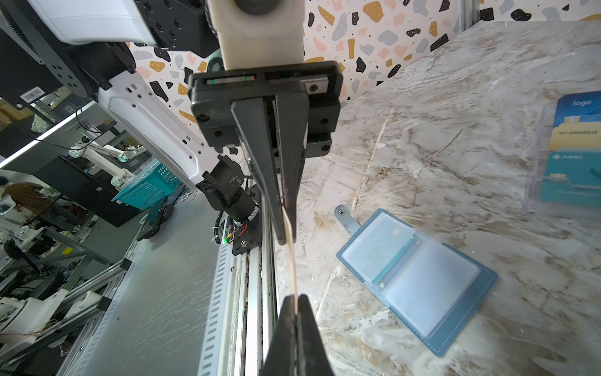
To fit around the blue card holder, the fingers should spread 10 centimeters.
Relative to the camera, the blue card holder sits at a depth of 23 centimeters.
